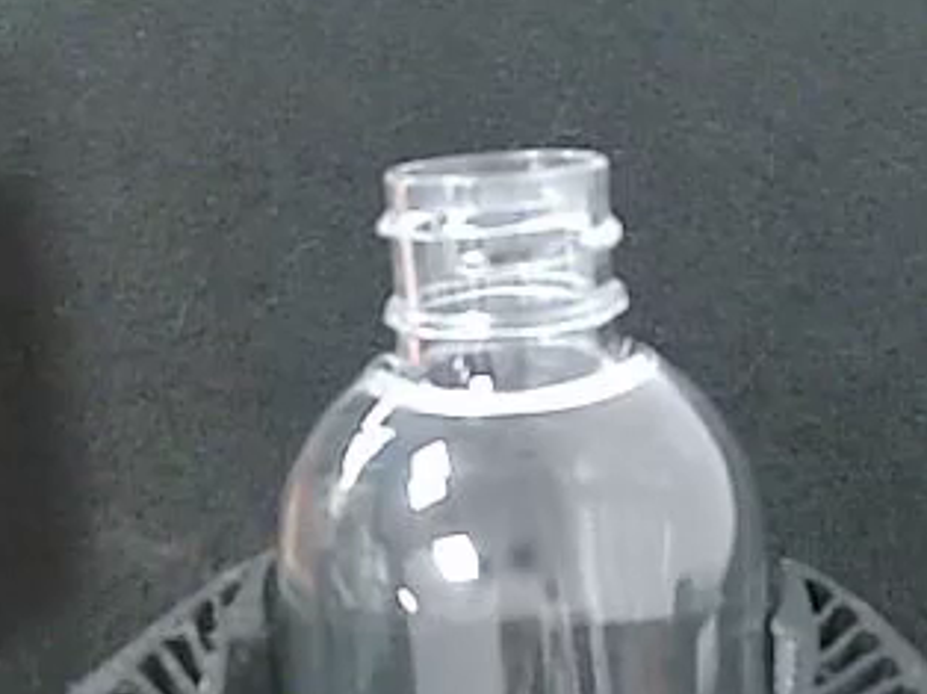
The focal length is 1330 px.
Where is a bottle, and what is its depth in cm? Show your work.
Pixel: (521, 580)
Edge pixels: (284, 624), (763, 624)
Size in pixels = 763 - 284 = 479 px
Actual size: about 4.0 cm
Depth = focal length * actual size / size in pixels = 1330 * 4.0 / 479 = 11.1 cm
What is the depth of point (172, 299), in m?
0.28
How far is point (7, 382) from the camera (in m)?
0.28
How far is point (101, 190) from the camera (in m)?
0.30
